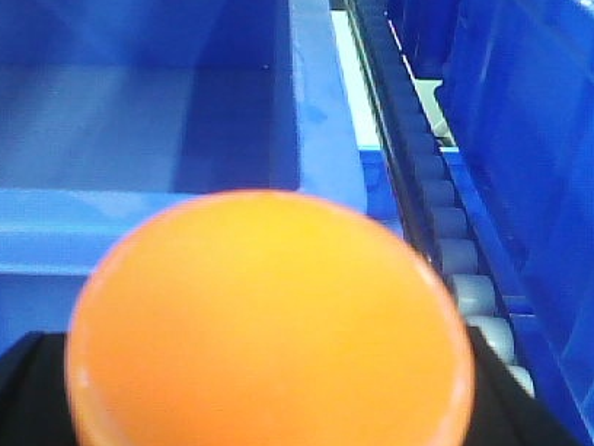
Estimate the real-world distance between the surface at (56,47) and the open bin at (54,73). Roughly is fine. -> 2 cm
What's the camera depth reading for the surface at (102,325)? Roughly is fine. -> 8 cm
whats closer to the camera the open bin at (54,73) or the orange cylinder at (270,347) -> The orange cylinder
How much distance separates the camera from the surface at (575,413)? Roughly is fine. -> 35 cm
